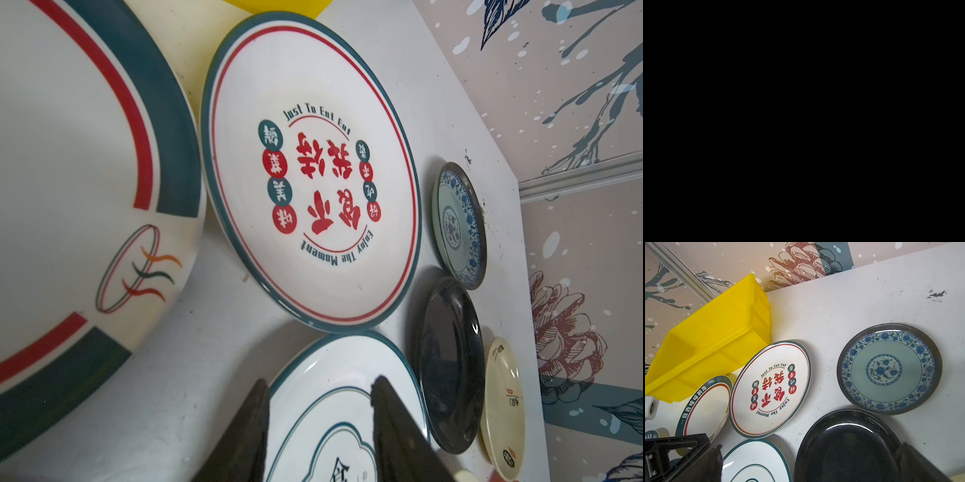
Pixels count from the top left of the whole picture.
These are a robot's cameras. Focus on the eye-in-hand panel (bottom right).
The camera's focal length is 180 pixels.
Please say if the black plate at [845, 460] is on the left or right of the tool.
Right.
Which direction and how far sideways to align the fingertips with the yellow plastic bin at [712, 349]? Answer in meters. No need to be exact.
Left 0.23 m.
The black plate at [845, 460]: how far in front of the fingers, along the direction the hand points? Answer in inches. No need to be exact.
4 in.
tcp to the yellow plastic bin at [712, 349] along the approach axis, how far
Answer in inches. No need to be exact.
12 in.
